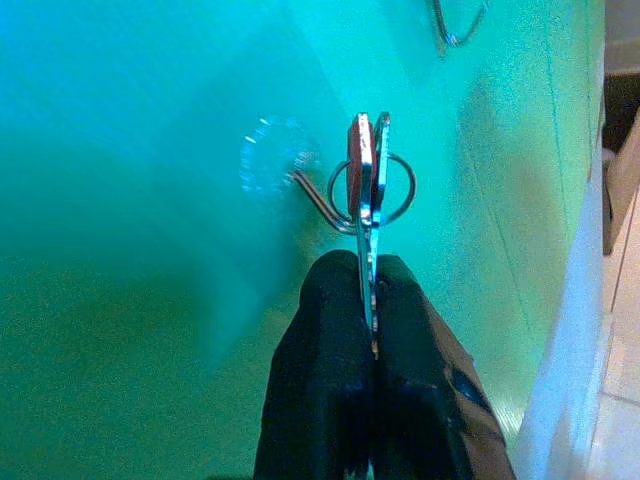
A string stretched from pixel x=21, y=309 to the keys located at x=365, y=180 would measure 6.4 centimeters.
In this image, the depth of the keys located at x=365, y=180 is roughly 7.7 centimeters.
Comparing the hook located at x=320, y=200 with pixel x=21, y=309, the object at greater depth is the hook located at x=320, y=200.
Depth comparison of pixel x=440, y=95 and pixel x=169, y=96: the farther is pixel x=440, y=95.
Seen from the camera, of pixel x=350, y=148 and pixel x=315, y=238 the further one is pixel x=315, y=238.
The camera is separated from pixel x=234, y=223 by 9.2 centimeters.
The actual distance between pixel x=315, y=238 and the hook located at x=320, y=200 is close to 1.2 centimeters.
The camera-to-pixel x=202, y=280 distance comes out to 8.8 centimeters.
